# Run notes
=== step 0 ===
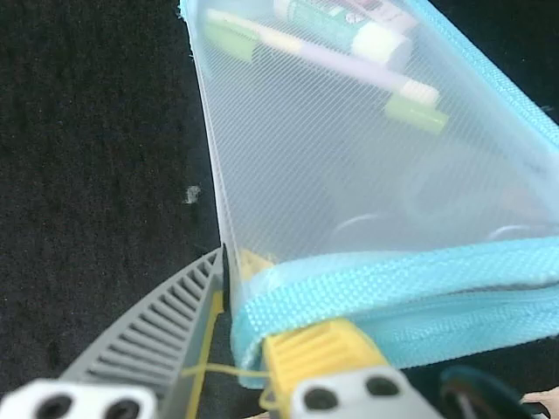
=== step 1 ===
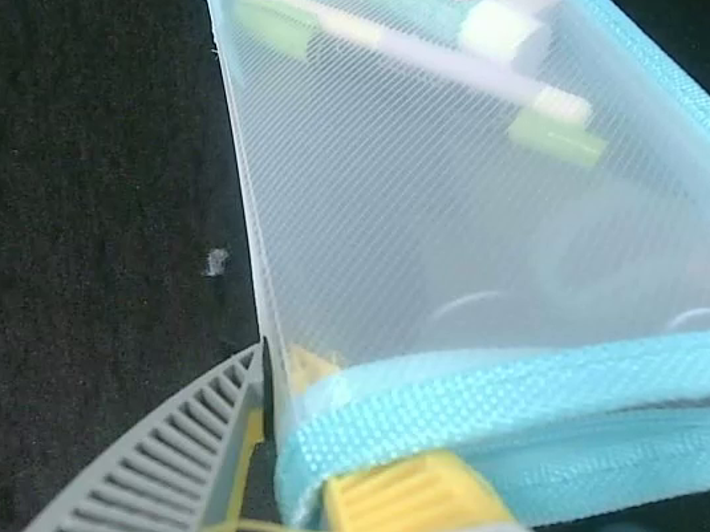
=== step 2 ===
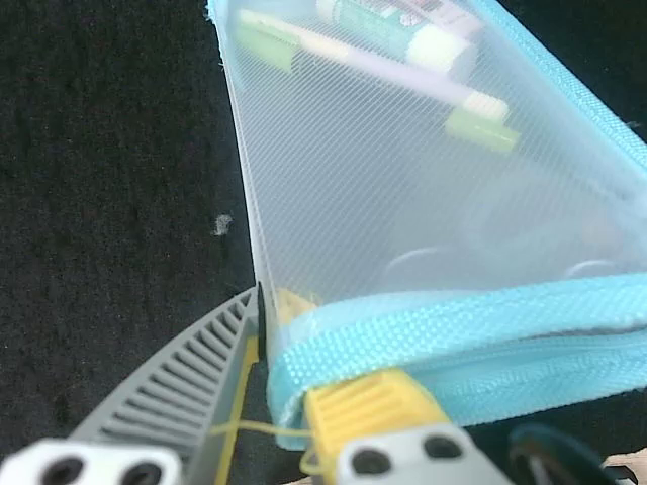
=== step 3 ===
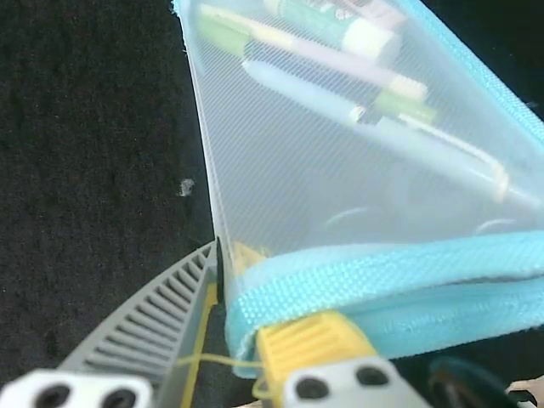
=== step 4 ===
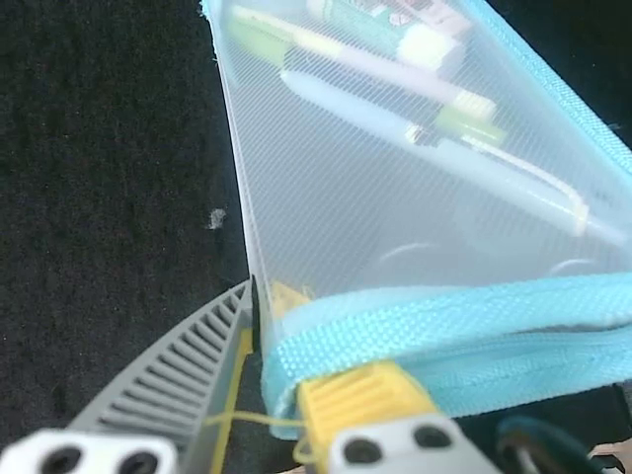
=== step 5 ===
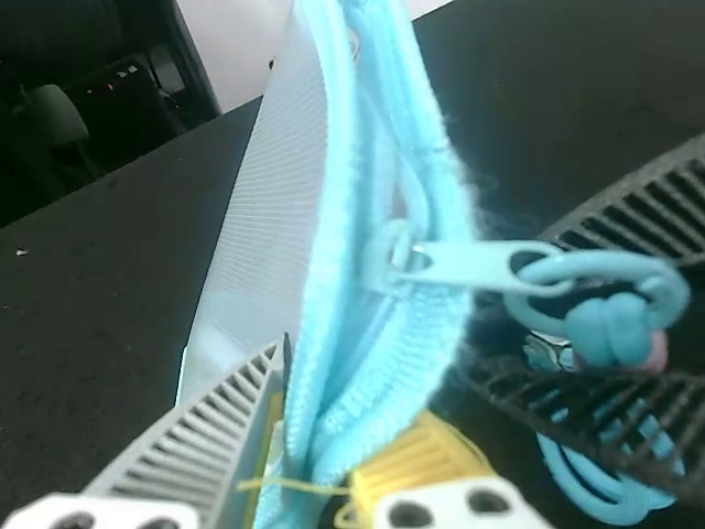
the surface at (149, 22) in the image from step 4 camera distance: 271 mm.
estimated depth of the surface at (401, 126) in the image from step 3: 174 mm.
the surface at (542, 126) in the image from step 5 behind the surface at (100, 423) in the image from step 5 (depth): 69 mm.
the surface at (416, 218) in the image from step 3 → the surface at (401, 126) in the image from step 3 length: 45 mm.
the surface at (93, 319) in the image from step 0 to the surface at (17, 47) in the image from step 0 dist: 201 mm.
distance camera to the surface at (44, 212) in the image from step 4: 277 mm.
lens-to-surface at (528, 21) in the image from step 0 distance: 260 mm.
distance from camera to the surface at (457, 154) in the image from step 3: 164 mm.
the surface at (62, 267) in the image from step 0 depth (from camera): 281 mm.
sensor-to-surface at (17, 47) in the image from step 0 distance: 281 mm.
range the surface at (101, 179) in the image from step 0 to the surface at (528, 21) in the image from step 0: 307 mm.
